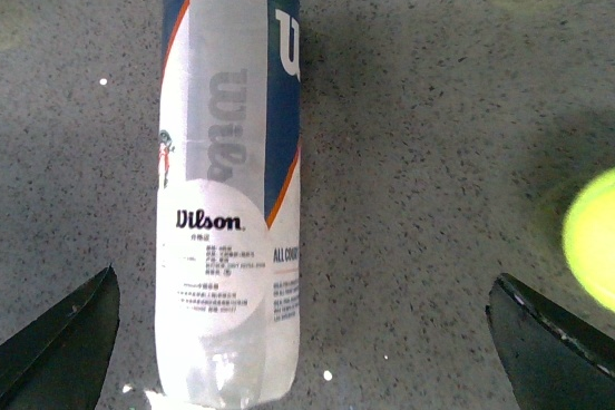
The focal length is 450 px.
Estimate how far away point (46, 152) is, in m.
0.333
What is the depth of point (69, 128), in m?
0.327
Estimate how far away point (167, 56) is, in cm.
21.7
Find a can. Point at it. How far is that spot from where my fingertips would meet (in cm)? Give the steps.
Where the fingertips would meet: at (293, 283), depth ≈ 10.0 cm
Can: at (230, 103), depth ≈ 20.4 cm
Forward = object depth - fingertip depth = 20.4 - 10.0 = 10.4 cm
Right of the fingertips ≈ -2.1 cm
Down from the fingertips ≈ -5.9 cm
Distance = sqrt(forward^2 + right^2 + down^2) = sqrt(10.4^2 + (-2.1)^2 + (-5.9)^2) = 12.1 cm
